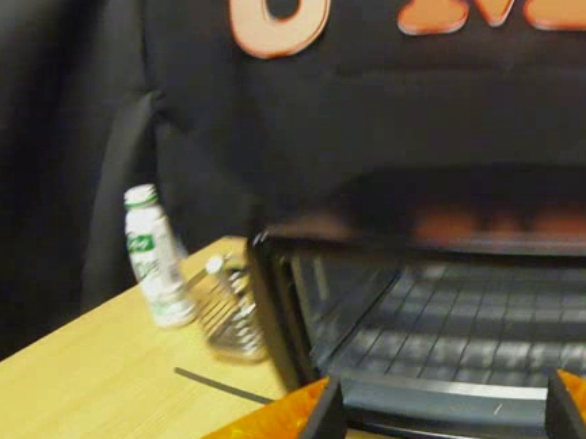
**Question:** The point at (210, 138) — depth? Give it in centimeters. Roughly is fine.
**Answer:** 91

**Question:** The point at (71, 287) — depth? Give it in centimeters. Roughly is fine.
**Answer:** 86

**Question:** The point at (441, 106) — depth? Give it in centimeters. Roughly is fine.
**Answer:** 62

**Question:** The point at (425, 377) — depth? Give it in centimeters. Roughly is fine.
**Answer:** 29

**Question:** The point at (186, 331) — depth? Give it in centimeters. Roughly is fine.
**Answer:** 48

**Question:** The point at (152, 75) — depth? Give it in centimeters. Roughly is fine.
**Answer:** 95

